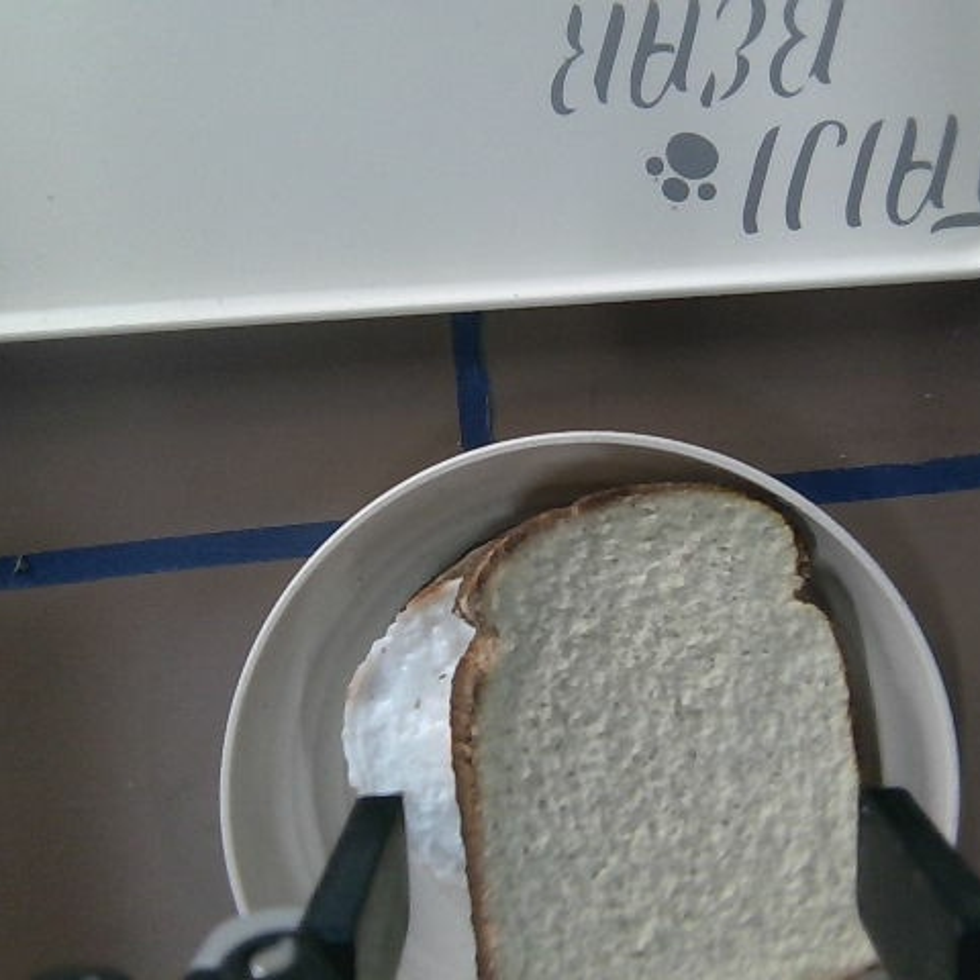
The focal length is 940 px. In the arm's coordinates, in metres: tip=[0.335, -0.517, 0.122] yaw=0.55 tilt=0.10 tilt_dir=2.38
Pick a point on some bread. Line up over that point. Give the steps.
Bread: pixel (656, 738)
Going straight down, the gripper lands at: (616, 729)
Error right in the image ≈ 0.010 m
Error up in the image ≈ -0.003 m
Image right, in the arm's axes = (cos(yaw), sin(yaw)) = (cos(0.55), sin(0.55)) = (0.853, 0.523)
Image up, in the arm's axes = (-sin(yaw), cos(yaw)) = (-0.523, 0.853)
Move = error right * image right + error up * image up = 0.010 * (0.853, 0.523) + (-0.003) * (-0.523, 0.853) = (0.010, 0.003) m
Target = tip + move = (0.335, -0.517) + (0.010, 0.003) = (0.345, -0.514) m
Distance to move = sqrt(0.010^2 + 0.003^2) = 0.010 m
Lined up to begin with (within 0.02 m)? 0.010 < 0.02, so yes
